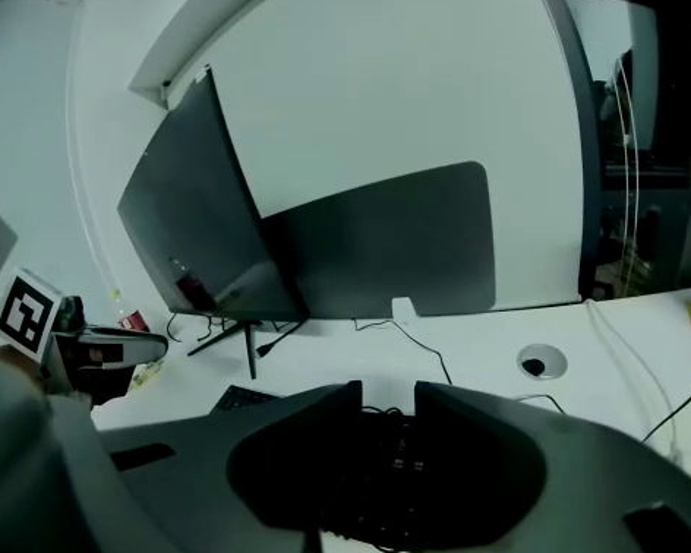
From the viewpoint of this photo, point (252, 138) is 601 millimeters away.
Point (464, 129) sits 377 millimeters from the camera.
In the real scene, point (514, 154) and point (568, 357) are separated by 411 millimeters, point to point.
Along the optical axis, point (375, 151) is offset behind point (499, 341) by 212 millimeters.
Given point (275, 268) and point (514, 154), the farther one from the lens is point (514, 154).
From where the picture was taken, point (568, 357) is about 190 millimeters away.
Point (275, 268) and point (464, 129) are 461 millimeters apart.
